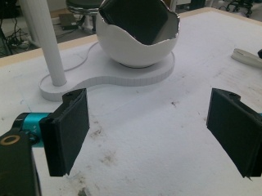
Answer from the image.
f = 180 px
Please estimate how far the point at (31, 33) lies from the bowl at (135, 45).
Around 167.8 cm, point to point.
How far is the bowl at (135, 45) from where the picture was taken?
24.7 cm from the camera.
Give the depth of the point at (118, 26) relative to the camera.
25.0 cm.
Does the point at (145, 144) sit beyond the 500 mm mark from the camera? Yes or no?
no
